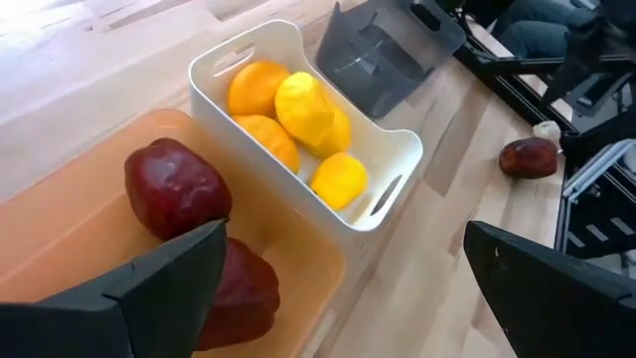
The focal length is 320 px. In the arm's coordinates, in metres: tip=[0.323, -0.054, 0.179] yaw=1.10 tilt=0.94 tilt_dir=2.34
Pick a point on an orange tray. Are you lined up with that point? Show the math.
Orange tray: at (60, 239)
Where the gripper would land if lowered straight down: (257, 300)
Gap right in the image ≈ -0.138 m
Gap up in the image ≈ 0.043 m
Image right, in the arm's axes = (cos(yaw), sin(yaw)) = (cos(1.10), sin(1.10)) = (0.454, 0.891)
Image up, in the arm's axes = (-sin(yaw), cos(yaw)) = (-0.891, 0.454)
Move = gap right * image right + gap up * image up = -0.138 * (0.454, 0.891) + 0.043 * (-0.891, 0.454) = (-0.101, -0.103) m
Goal = tip + move = (0.323, -0.054) + (-0.101, -0.103) = (0.222, -0.157) m
Length of the move = sqrt((-0.101)^2 + (-0.103)^2) = 0.144 m
Lined up (within 0.02 m)? 0.144 >= 0.02, so no
